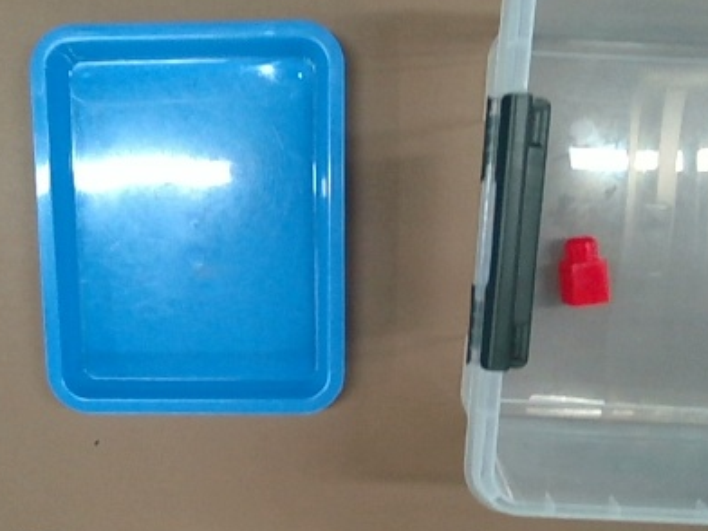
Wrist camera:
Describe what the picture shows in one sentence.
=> A blue tray sits on a brown surface beside a clear plastic bin with a dark latch, and a small red block lies inside the bin.
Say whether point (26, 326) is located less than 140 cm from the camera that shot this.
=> Yes.
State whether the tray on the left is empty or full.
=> Empty
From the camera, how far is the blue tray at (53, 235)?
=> 59.0 cm.
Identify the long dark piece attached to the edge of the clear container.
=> It looks like a latch or handle of the plastic bin.
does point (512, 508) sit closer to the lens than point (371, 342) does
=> Yes.
